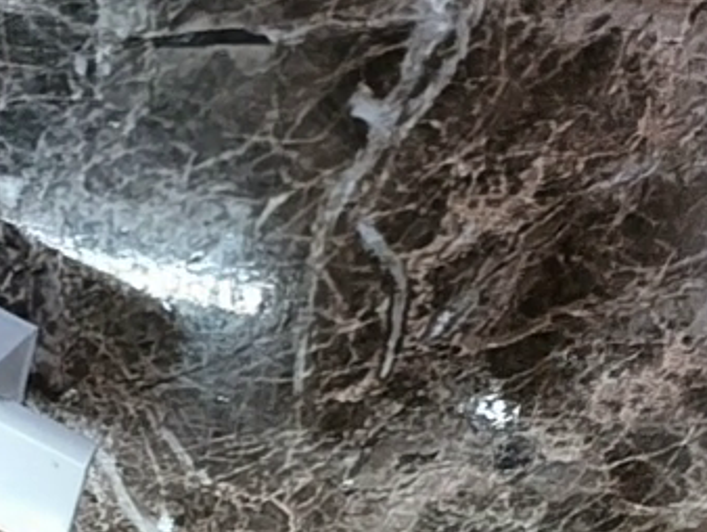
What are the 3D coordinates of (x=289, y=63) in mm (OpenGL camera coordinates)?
(-8, 28, -96)

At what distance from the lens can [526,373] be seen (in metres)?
0.111

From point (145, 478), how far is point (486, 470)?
6.3cm

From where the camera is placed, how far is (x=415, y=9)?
92 millimetres

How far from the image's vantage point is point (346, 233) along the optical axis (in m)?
0.105

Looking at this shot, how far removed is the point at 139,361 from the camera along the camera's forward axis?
118mm

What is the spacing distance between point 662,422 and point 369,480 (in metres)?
0.051

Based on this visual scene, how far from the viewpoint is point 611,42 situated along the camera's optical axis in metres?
0.091

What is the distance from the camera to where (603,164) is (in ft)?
0.319

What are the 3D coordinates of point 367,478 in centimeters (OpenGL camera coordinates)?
(0.3, -3.7, -12.2)

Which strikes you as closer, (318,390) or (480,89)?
(480,89)

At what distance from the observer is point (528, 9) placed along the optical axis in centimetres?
9.0

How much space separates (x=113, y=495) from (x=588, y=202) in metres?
0.102

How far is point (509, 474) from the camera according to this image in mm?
118

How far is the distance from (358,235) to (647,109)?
0.046 metres

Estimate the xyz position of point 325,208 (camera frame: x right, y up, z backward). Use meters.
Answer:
(-0.004, 0.008, -0.104)

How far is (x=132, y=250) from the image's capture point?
0.360 ft

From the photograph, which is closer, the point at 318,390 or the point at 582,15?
the point at 582,15

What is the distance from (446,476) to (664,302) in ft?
0.151
